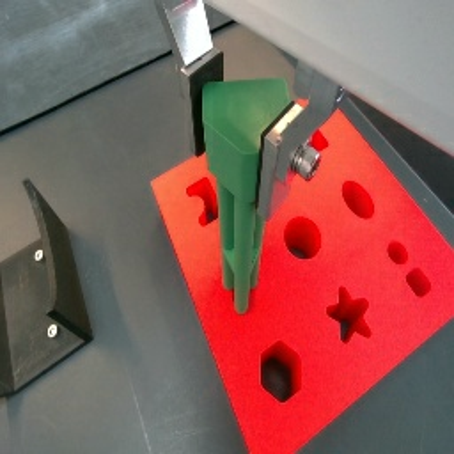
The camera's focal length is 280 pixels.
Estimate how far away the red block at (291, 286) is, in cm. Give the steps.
Real span: about 23.0 cm
Edge pixels: (200, 321), (437, 231)
Span in the image = sqrt((437 - 200)^2 + (321 - 231)^2) = 254 px
Distance from the camera = focal length * real span / span in the image = 280 * 23.0 / 254 = 25.4 cm
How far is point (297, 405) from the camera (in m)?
0.21
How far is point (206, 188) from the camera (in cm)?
30.2
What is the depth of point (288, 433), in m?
0.20
